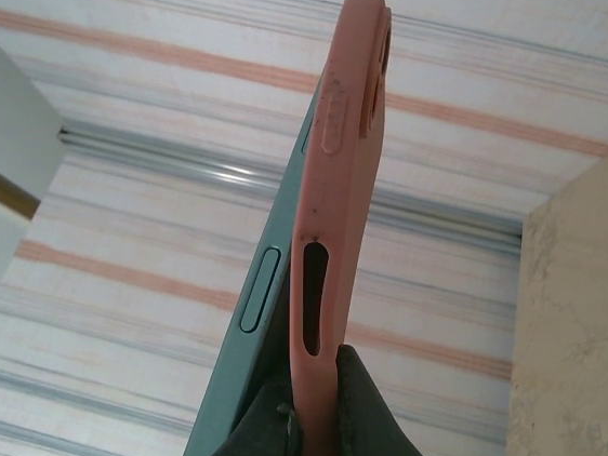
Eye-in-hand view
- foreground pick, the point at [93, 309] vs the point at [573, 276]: the point at [573, 276]
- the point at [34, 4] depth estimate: 0.59 m
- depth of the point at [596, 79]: 0.45 m
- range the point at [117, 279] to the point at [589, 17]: 0.81 m
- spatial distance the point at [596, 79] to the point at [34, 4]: 0.72 m
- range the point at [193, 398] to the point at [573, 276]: 0.63 m
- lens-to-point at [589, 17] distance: 0.39 m
